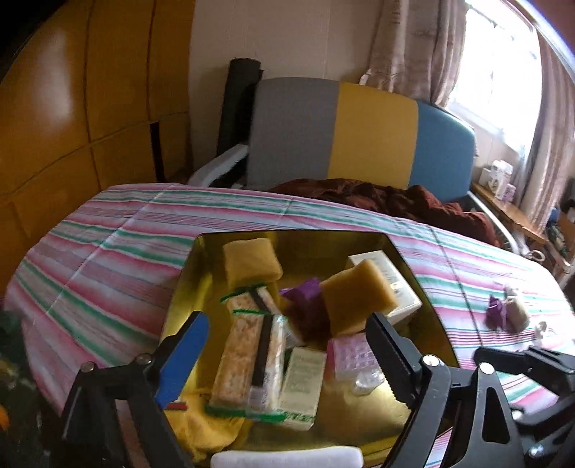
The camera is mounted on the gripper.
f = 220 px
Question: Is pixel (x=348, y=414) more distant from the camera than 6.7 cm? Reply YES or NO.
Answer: YES.

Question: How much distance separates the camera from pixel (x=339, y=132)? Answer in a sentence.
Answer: The camera is 83.4 cm from pixel (x=339, y=132).

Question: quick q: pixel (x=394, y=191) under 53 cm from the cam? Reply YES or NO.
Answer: NO.

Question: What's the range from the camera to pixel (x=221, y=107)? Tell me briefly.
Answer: Somewhere near 107.4 cm.

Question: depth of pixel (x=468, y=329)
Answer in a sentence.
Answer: It's about 23.3 cm away.

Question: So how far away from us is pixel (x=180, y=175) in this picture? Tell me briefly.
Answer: Somewhere near 117.4 cm.

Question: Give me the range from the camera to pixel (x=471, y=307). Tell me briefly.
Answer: Looks like 26.6 cm.

